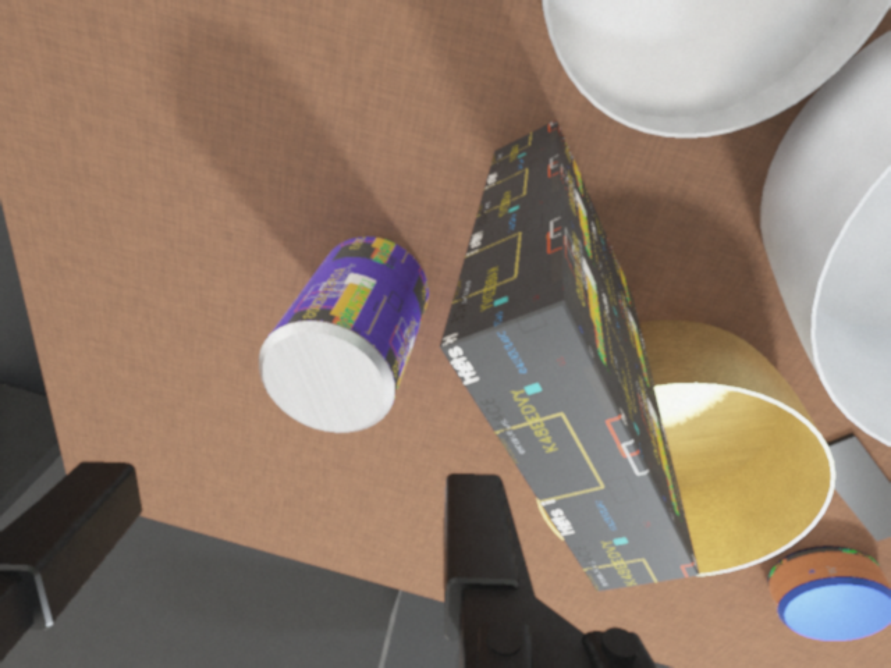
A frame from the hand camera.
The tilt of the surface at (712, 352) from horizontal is 87°.
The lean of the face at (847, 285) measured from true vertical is 90°.
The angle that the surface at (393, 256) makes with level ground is 90°.
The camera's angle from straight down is 35°.
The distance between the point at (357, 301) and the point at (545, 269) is 151 mm.
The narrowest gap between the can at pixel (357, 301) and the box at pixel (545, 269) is 75 mm.
